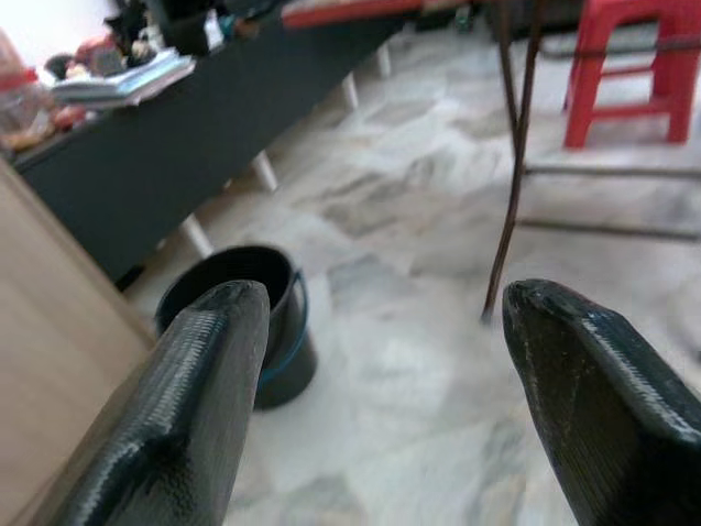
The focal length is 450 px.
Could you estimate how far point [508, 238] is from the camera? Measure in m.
1.008
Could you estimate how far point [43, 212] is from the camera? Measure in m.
0.813
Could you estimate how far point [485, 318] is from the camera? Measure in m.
1.005
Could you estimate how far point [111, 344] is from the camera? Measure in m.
0.955
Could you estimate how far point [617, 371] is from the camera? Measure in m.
0.063
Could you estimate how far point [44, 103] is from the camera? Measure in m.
1.072
